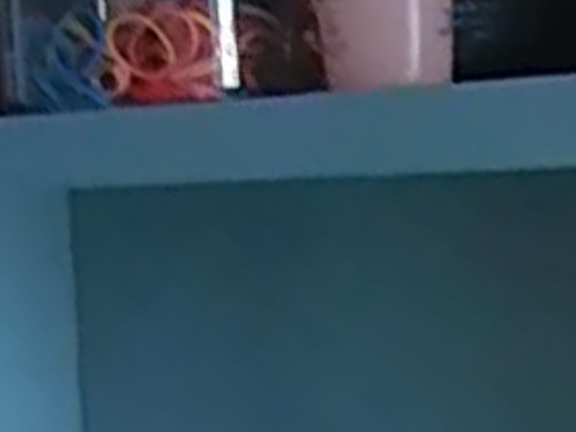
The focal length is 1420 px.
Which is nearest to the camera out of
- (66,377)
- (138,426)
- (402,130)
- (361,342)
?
(402,130)

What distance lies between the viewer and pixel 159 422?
50.3 centimetres

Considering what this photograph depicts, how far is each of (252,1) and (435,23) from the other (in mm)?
51

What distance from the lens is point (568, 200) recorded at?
1.921ft

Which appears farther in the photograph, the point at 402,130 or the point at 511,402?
the point at 511,402

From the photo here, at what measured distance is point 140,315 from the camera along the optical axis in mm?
483

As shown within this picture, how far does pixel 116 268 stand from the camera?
18.37 inches

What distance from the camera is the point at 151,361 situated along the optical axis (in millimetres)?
492

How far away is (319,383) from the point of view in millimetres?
545

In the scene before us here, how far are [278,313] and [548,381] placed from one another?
0.135 meters

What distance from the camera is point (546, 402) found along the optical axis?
1.967 feet

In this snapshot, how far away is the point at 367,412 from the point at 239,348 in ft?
0.231

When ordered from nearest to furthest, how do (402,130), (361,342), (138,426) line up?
(402,130) < (138,426) < (361,342)

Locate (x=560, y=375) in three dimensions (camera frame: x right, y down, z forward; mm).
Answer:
(112, 66, 602)

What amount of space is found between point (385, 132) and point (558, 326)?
0.334 metres

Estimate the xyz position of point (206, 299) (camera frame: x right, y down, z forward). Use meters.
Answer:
(-0.029, 0.029, 0.503)

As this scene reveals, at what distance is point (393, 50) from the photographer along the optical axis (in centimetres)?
30.4

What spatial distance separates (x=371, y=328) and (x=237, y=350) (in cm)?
6.3

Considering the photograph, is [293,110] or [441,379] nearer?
[293,110]

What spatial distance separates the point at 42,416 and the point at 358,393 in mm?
158

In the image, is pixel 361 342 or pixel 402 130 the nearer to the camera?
pixel 402 130

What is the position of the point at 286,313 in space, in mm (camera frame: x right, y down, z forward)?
(-1, 36, 530)

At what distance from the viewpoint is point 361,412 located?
561 mm
